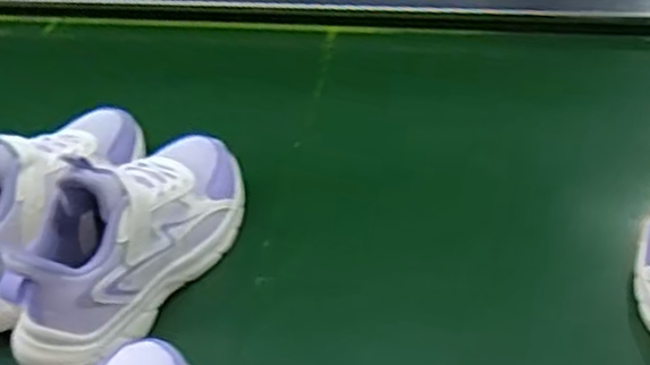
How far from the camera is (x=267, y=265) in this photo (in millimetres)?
650

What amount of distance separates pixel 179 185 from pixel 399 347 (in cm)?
20.8

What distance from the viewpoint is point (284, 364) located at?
0.58m

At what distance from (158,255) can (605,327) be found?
32.8cm

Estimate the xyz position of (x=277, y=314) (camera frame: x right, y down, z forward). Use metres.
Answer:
(-0.036, 0.100, 0.614)

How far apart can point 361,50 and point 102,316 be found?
0.46m

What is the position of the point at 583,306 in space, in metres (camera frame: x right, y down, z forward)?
(0.194, 0.093, 0.613)

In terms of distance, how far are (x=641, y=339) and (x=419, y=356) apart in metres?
0.16

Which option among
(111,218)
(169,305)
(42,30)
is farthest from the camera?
(42,30)

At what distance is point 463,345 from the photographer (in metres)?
0.60

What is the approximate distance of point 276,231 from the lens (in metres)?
0.68

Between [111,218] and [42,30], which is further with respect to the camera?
[42,30]

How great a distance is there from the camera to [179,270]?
2.022 ft

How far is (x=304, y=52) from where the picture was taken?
0.88 metres

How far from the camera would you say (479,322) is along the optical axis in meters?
0.62

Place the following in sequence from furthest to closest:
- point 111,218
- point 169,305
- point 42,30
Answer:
point 42,30 > point 169,305 > point 111,218

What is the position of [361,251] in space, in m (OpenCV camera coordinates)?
(0.030, 0.057, 0.680)

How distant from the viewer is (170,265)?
60.4 cm

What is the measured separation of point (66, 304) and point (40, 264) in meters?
0.03

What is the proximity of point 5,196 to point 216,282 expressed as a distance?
169 mm

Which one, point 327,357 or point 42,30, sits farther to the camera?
point 42,30

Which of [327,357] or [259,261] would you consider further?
[259,261]

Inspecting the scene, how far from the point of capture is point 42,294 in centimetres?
52.9
